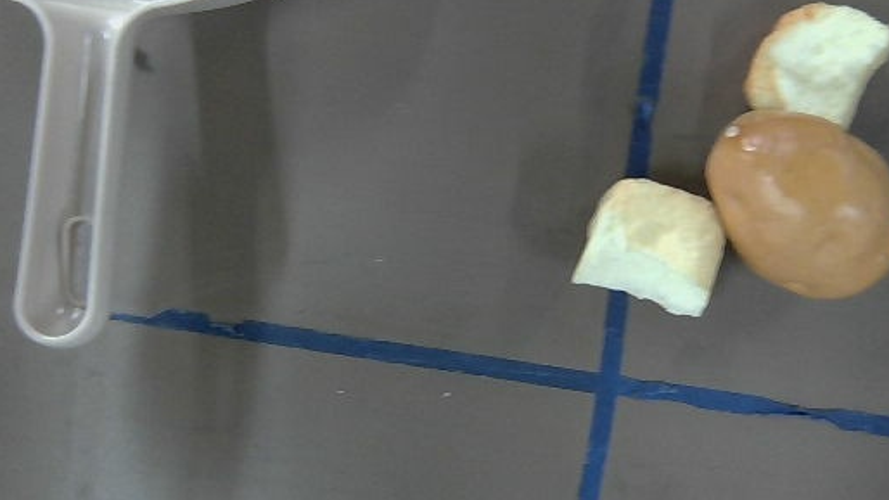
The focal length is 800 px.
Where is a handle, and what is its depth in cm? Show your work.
Position in the image: (61, 303)
Edge pixels: (59, 344), (86, 9)
Span in the image = √((86 − 59)² + (344 − 9)²) = 336 px
True span ≈ 13.3 cm
Distance from the camera = focal length × true span ÷ span in the image = 800 × 13.3 ÷ 336 = 31.7 cm
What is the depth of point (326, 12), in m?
0.353
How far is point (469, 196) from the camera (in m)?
0.359
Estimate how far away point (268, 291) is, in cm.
37.0
